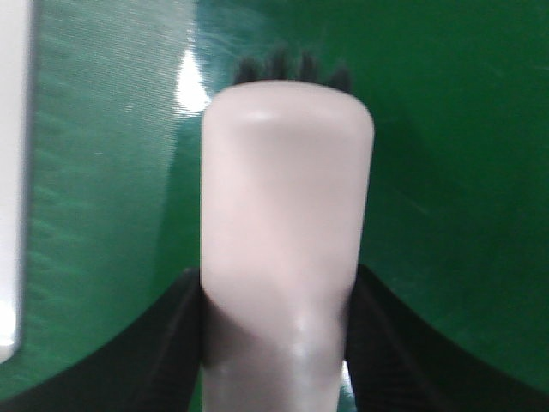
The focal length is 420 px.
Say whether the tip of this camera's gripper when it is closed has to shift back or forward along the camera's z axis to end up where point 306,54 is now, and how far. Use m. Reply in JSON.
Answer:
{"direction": "forward", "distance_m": 0.071}

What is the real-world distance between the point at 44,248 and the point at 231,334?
0.657ft

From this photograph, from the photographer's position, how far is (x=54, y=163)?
0.755 ft

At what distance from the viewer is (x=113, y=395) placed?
73 millimetres

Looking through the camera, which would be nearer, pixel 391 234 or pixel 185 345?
pixel 185 345

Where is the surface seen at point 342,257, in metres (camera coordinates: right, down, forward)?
(0.017, 0.016, 0.104)

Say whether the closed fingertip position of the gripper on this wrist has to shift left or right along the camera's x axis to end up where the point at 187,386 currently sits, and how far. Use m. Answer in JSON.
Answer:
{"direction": "left", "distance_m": 0.020}

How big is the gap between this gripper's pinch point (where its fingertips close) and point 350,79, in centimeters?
11.4

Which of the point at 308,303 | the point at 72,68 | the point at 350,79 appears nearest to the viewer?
the point at 308,303

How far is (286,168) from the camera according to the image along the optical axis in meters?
0.10

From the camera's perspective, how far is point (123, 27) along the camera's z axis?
0.21 metres

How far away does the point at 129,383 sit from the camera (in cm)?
7.5

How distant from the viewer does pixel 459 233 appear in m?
0.22

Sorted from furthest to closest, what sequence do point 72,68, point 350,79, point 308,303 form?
1. point 72,68
2. point 350,79
3. point 308,303

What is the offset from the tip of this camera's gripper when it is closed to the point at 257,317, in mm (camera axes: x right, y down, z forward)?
(-3, -4, -32)

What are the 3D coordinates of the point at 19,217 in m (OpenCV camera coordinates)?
(-0.140, 0.014, 0.236)

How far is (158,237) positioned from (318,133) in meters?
0.16

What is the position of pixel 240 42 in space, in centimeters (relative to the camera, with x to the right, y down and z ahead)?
(-1.6, -7.4, 21.0)

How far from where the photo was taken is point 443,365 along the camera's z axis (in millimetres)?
78

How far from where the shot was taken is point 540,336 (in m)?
0.23

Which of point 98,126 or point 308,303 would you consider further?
point 98,126

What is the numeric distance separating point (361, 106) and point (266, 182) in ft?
0.10

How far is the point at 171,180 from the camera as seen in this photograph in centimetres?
22.7

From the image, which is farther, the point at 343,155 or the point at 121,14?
the point at 121,14

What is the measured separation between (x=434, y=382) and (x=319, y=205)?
1.65 inches

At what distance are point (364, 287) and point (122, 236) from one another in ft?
0.56

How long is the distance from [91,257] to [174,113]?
95mm
